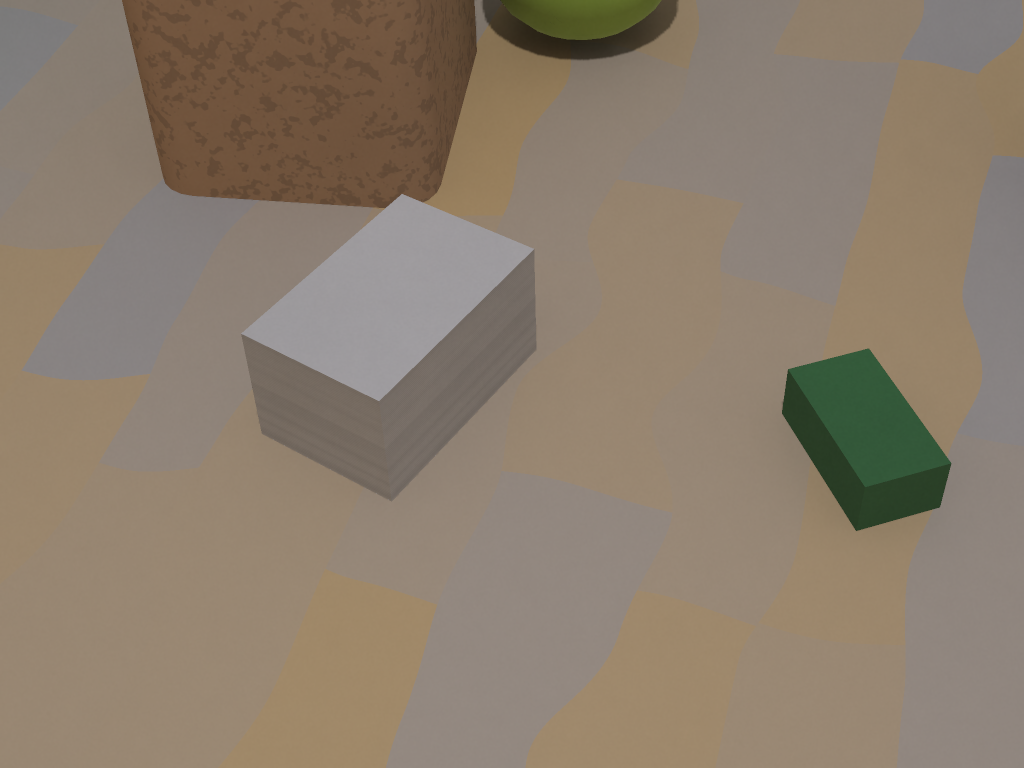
> Depth of the block at (393, 344) from the viewer in millimeters? Reply in plain English.
The camera is 339 mm from the block at (393, 344).
> please estimate depth for point (460, 230)
Give it in millimeters. Reply in plain English.
Its depth is about 366 mm.
> For the log: distance between the block at (393, 344) and point (343, 407) in millimeters? Reply in plain English.
The distance is about 18 mm.
> How far is point (343, 407) from where the picture was taken in millimeters? Reply in plain English.
336 mm from the camera.
> For point (175, 107) and point (315, 687), which is farther from the camera? Reply in plain English.
My answer is point (175, 107).
> Could you tell me how far apart point (650, 393) and point (175, 107) really are in millimeters? Reply in plain English.
Approximately 149 mm.
> Point (650, 393) closer than 180 mm to the lens? Return a boolean.
False
